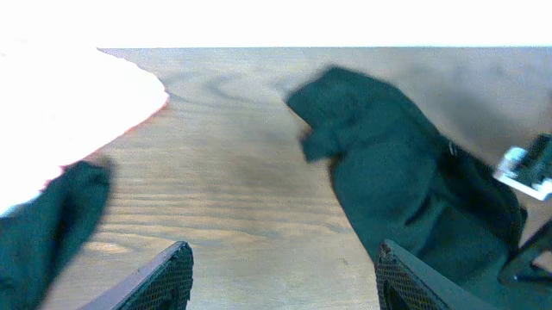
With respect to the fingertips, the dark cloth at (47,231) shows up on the left side of the frame.
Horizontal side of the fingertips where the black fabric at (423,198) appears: right
